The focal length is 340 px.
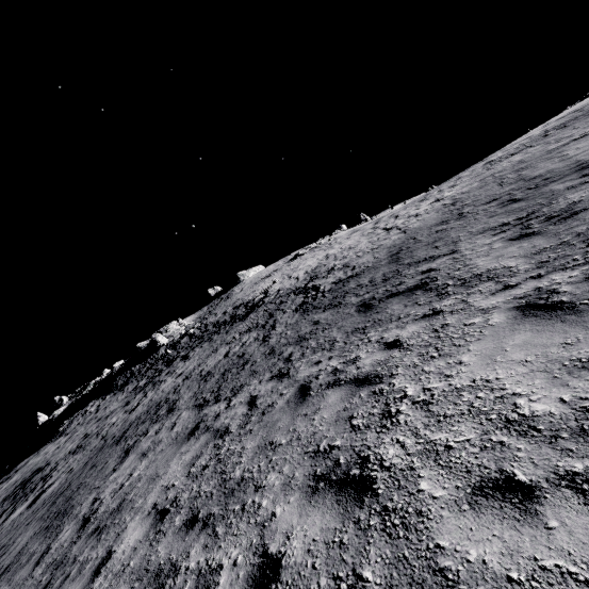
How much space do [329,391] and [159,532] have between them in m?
3.29

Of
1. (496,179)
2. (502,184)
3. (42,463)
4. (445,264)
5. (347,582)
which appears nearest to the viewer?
(347,582)

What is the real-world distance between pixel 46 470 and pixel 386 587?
23828 millimetres

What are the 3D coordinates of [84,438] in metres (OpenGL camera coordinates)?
(-13.01, -8.92, -20.85)

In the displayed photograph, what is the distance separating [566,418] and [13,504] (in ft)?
73.8

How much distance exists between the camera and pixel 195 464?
266 inches

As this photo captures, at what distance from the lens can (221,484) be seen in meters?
5.16

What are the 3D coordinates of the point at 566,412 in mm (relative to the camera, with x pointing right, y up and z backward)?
(1959, -857, -2509)

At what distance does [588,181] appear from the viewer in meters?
8.33

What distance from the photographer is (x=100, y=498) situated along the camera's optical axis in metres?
8.85

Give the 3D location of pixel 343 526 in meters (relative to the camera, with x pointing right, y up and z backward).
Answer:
(0.39, -1.88, -2.77)

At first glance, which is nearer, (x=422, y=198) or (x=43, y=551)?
(x=43, y=551)

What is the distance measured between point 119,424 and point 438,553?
18686 millimetres

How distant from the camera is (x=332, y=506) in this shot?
3073mm

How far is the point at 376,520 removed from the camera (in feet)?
8.58

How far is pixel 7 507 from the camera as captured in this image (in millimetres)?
16178

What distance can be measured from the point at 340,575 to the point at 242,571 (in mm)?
1181

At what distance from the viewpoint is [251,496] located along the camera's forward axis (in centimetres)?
419

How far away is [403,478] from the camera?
2.83 metres

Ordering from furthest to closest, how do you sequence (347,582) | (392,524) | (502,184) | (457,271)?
1. (502,184)
2. (457,271)
3. (392,524)
4. (347,582)

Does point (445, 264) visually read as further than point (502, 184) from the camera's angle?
No

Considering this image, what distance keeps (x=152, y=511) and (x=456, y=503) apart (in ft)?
18.3

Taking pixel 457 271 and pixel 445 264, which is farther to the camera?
pixel 445 264
